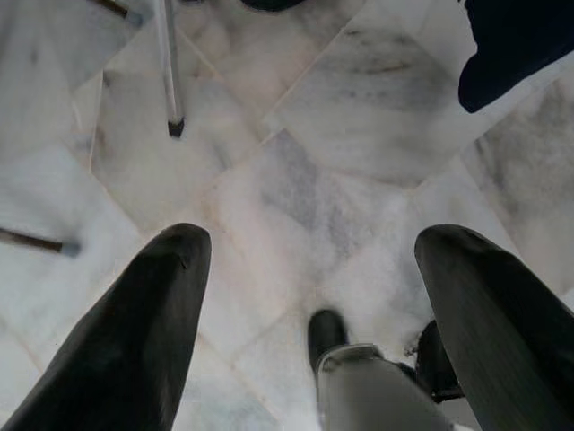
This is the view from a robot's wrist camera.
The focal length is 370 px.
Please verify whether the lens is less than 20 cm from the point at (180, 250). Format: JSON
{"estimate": true}
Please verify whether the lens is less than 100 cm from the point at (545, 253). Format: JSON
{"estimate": true}
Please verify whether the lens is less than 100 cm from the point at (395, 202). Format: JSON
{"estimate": true}
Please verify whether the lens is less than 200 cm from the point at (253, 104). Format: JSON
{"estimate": true}
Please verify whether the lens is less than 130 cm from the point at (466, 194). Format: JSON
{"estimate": true}
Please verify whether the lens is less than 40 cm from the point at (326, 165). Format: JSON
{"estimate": false}
